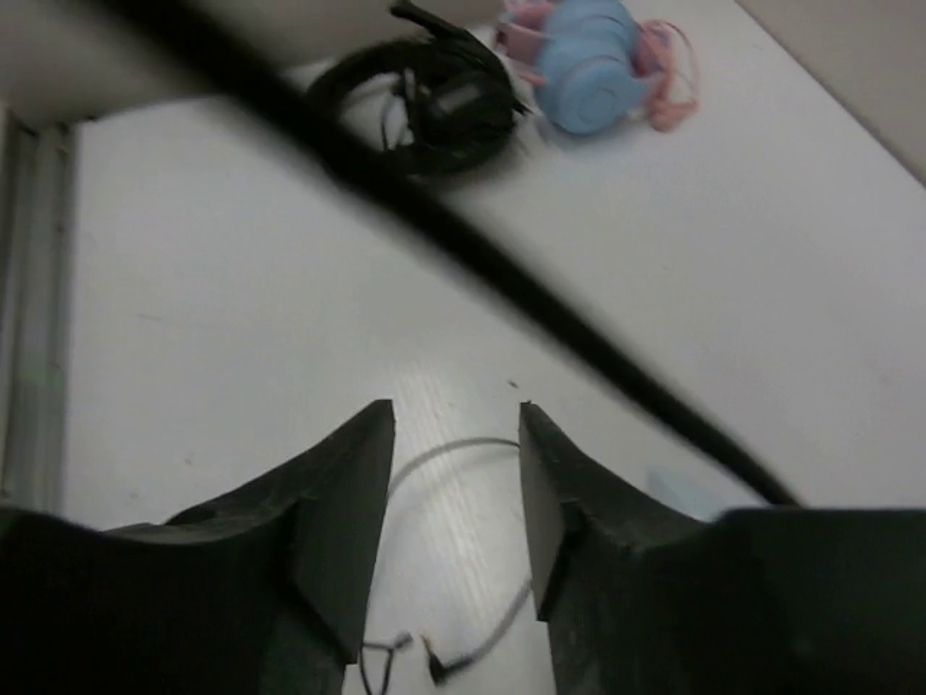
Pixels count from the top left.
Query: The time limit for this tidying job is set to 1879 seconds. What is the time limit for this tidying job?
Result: The time limit is 1879 seconds.
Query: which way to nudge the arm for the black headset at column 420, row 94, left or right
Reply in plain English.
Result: Confirmed: left.
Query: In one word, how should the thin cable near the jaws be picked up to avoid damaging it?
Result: Gently
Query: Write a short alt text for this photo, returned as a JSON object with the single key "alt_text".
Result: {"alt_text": "Two dark gripper jaws over a white surface, with a thin cable between them and a black headset and a blue and pink headset at the far end."}
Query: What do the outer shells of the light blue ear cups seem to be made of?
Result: They seem to be made of plastic.
